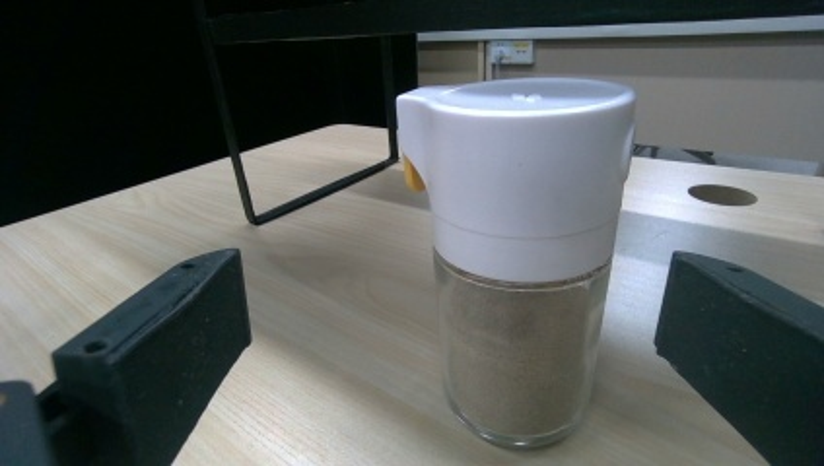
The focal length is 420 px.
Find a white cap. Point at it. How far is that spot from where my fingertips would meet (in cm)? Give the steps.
Where the fingertips would meet: at (444, 257), depth: about 11.2 cm
White cap: at (515, 144), depth: about 10.7 cm
Ahead = object depth - fingertip depth = 10.7 - 11.2 = -0.5 cm
Right of the fingertips: about 1.8 cm
Down from the fingertips: about -2.9 cm
Straight-line distance = sqrt(ahead^2 + right^2 + down^2) = sqrt((-0.5)^2 + 1.8^2 + (-2.9)^2) = 3.4 cm
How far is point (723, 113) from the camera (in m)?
1.327
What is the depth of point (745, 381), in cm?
7.5
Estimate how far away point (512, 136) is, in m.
0.106
